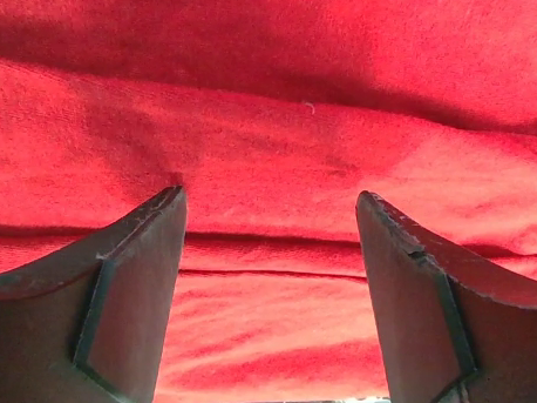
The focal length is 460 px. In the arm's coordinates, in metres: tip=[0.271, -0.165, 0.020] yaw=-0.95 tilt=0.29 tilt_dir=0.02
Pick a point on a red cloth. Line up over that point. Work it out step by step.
Red cloth: at (281, 37)
Going straight down, the gripper lands at: (268, 187)
Offset right in the picture ≈ 0.004 m
Offset up in the picture ≈ 0.054 m
Picture right, in the arm's axes = (cos(yaw), sin(yaw)) = (cos(-0.95), sin(-0.95)) = (0.582, -0.813)
Picture up, in the arm's axes = (-sin(yaw), cos(yaw)) = (0.813, 0.582)
Move = offset right × picture right + offset up × picture up = 0.004 × (0.582, -0.813) + 0.054 × (0.813, 0.582) = (0.046, 0.028) m
New position = tip + move = (0.271, -0.165) + (0.046, 0.028) = (0.317, -0.137) m
Length of the move = √(0.046² + 0.028²) = 0.054 m
Lined up to begin with (within 0.02 m)? 0.054 ≥ 0.02, so no
